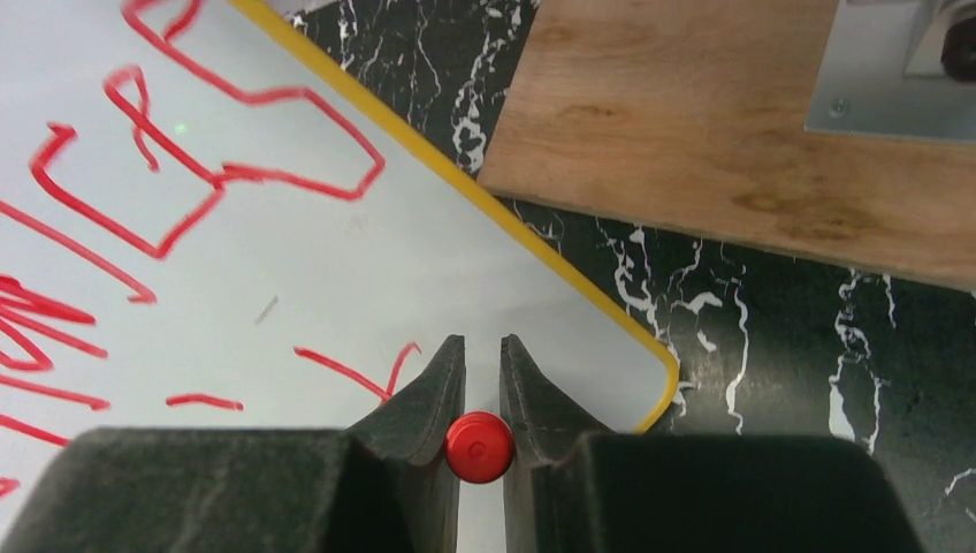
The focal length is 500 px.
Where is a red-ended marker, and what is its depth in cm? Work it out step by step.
Location: (479, 440)
Endpoints: (479, 411), (479, 483)
Apparent span = 483 - 411 = 72 px
Physical span ~ 1.3 cm
Depth = focal length * physical span / apparent span = 500 * 1.3 / 72 = 9.0 cm
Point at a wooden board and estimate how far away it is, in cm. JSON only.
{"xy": [648, 135], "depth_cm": 27.6}
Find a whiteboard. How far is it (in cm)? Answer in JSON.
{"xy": [256, 250], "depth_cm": 14.6}
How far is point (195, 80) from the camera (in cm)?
12.4
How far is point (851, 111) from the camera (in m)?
0.232
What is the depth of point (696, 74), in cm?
27.1
